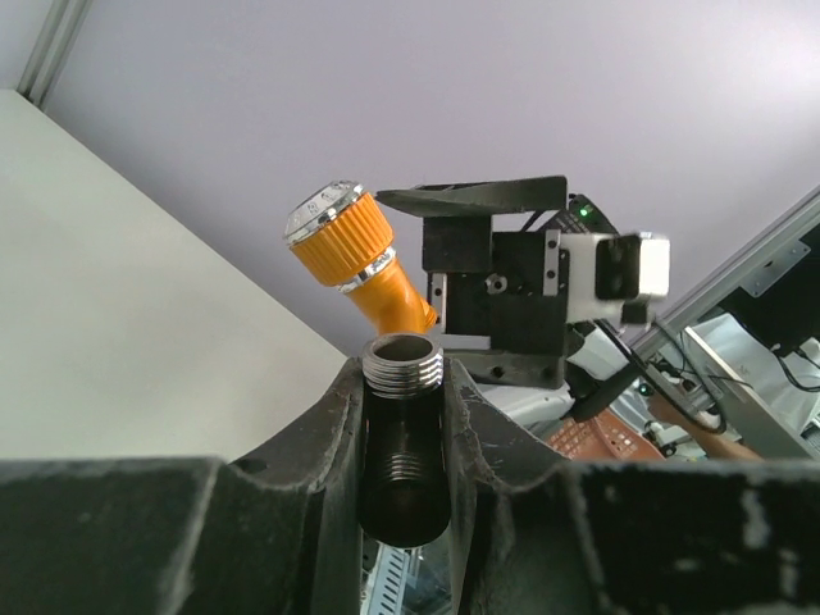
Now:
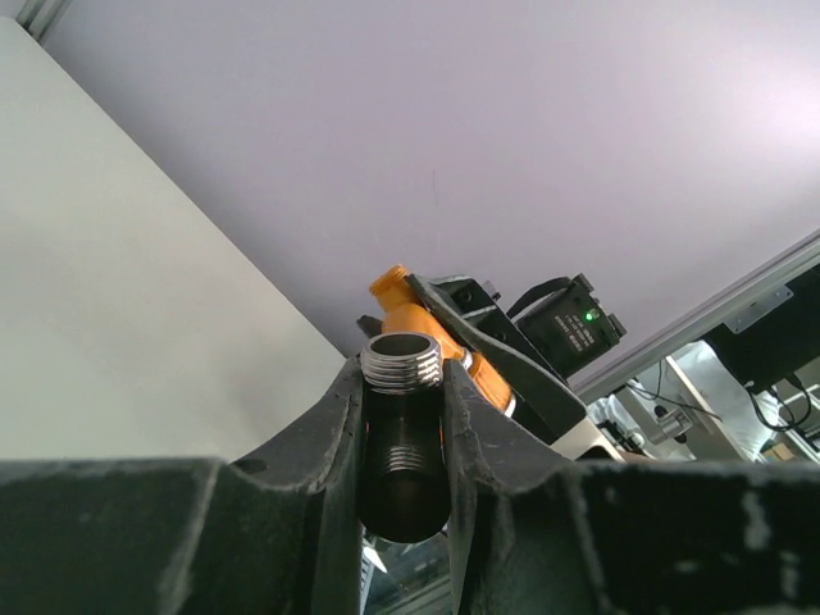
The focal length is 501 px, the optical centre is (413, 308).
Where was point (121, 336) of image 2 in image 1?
[137, 374]
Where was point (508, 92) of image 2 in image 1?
[486, 87]
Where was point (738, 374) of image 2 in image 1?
[763, 339]
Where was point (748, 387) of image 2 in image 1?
[775, 350]
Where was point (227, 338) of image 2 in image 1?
[241, 364]
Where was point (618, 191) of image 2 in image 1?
[611, 169]
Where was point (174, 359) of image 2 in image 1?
[191, 390]
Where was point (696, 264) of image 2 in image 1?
[702, 232]
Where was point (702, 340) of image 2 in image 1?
[721, 308]
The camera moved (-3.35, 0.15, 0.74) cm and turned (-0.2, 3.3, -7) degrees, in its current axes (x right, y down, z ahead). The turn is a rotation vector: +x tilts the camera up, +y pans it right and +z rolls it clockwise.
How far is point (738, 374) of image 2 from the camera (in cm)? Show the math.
In image 1: (763, 339)
Lens distortion: small
Corrected for the turn = (763, 339) rotated by (0.2, -3.3, 7) degrees = (716, 375)
Shift in x = 716 - 738 = -22 px
Pixels from centre = 716 - 413 = 303 px
Depth = (focal length · move right - pixels from centre · move ahead) / shift = (501 · (-3.35) - 303 · 0.74) / (-22) = (-1678.35 - 224.22) / (-22) = -1902.57 / (-22) = 86.5 cm
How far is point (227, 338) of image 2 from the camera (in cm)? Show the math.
In image 1: (241, 364)
Lens distortion: small
Corrected for the turn = (241, 364) rotated by (0.2, -3.3, 7) degrees = (203, 340)
Shift in x = 203 - 227 = -24 px
Pixels from centre = 203 - 413 = -210 px
Depth = (focal length · move right - pixels from centre · move ahead) / shift = (501 · (-3.35) - (-210) · 0.74) / (-24) = (-1678.35 - (-155.4)) / (-24) = -1522.95 / (-24) = 63.5 cm
